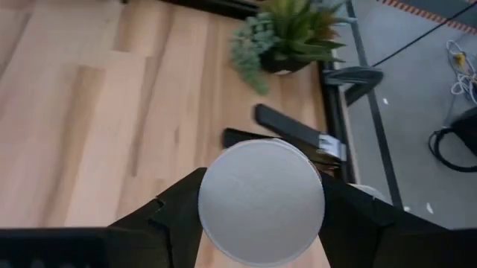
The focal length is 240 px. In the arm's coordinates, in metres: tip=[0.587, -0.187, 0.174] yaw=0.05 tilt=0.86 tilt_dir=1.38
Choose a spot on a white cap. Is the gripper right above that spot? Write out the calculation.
White cap: pixel (260, 179)
Where the gripper would land: (261, 176)
Offset right in the image ~ -0.008 m
Offset up in the image ~ -0.008 m
Image right, in the arm's axes = (cos(yaw), sin(yaw)) = (cos(0.05), sin(0.05)) = (0.999, 0.050)
Image up, in the arm's axes = (-sin(yaw), cos(yaw)) = (-0.050, 0.999)
Move = offset right * image right + offset up * image up = -0.008 * (0.999, 0.050) + (-0.008) * (-0.050, 0.999) = (-0.008, -0.008) m
Target = tip + move = (0.587, -0.187) + (-0.008, -0.008) = (0.579, -0.195) m
Distance to move = sqrt((-0.008)**2 + (-0.008)**2) = 0.011 m
Lined up (within 0.02 m)? 0.011 < 0.02, so yes
